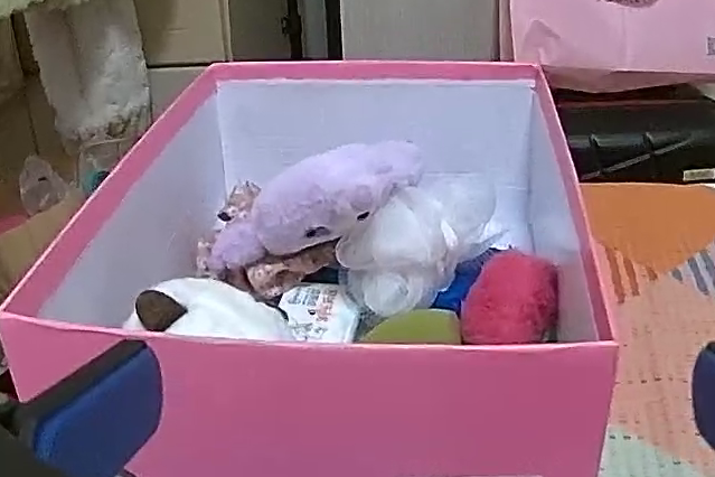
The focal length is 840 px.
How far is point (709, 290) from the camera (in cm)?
46.7
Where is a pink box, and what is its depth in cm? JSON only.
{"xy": [299, 455], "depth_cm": 26.1}
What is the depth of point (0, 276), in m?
1.02
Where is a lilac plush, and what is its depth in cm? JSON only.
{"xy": [311, 203], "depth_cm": 38.9}
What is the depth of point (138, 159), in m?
0.39
